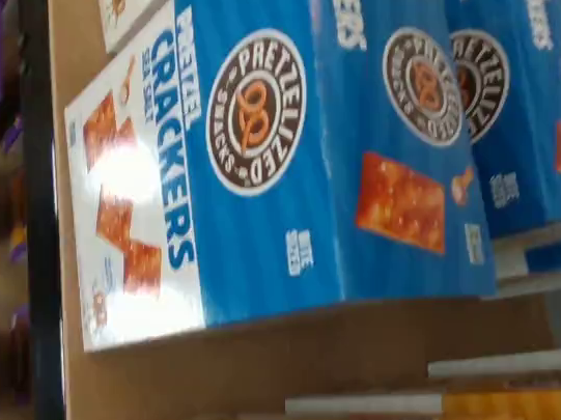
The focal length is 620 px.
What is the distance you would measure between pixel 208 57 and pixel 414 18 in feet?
0.251

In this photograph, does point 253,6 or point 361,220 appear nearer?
point 361,220

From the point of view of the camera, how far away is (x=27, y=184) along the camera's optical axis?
399mm

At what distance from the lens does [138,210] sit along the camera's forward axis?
279 mm

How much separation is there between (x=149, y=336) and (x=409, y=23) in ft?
0.540

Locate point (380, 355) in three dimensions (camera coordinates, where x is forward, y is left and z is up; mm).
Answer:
(458, -73, -106)

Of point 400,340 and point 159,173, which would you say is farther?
point 400,340

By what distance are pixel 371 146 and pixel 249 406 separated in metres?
0.244

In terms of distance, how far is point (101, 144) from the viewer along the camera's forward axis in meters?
0.316

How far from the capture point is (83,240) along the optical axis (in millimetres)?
333

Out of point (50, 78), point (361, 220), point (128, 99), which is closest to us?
point (361, 220)

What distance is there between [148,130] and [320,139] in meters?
0.112

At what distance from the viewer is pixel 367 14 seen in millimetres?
201

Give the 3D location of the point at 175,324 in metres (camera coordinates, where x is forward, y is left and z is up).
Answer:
(0.251, 0.042, -0.046)

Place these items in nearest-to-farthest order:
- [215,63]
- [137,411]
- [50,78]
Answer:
[215,63]
[137,411]
[50,78]

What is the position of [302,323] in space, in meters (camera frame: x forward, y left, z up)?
(0.423, -0.015, -0.077)

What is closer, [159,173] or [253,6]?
[253,6]

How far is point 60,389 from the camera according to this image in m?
0.343

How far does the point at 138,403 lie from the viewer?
1.124 ft

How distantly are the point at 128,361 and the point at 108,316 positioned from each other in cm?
5.0

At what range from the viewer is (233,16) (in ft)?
0.747

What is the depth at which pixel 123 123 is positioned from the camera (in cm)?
29.5

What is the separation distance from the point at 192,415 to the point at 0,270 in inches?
27.01
